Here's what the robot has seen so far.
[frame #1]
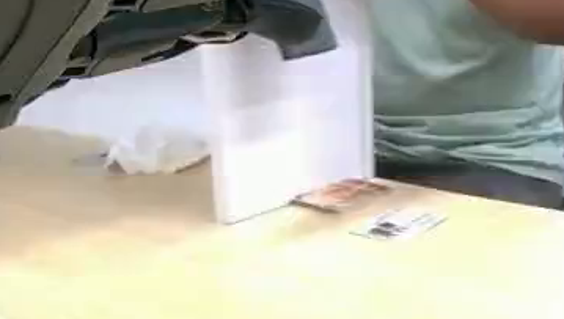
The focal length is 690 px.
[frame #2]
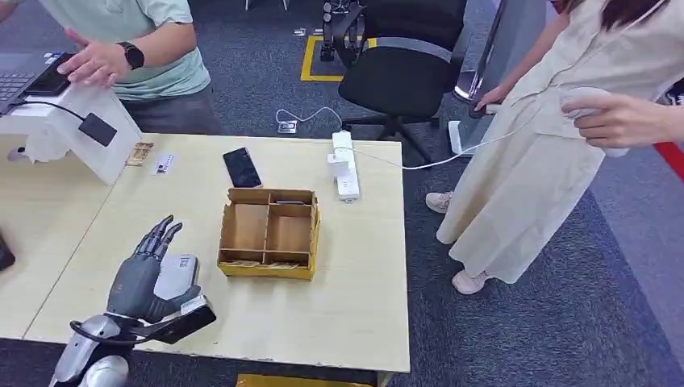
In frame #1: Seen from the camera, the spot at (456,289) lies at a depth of 0.427 m.
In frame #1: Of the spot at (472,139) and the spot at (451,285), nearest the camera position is the spot at (451,285).
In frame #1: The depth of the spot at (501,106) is 0.869 m.
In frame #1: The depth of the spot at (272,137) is 0.592 m.
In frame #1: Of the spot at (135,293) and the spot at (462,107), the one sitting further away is the spot at (462,107).
